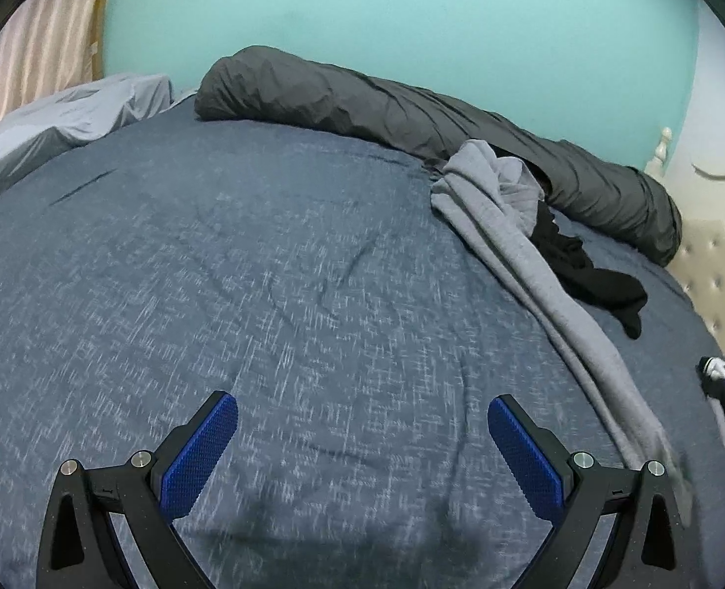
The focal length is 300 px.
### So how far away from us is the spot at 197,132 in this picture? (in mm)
639

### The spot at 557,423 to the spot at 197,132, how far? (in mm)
939

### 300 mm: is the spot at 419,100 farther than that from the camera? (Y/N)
Y

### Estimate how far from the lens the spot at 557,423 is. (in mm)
237

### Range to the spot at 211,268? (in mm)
286

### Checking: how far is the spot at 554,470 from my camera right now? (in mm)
60

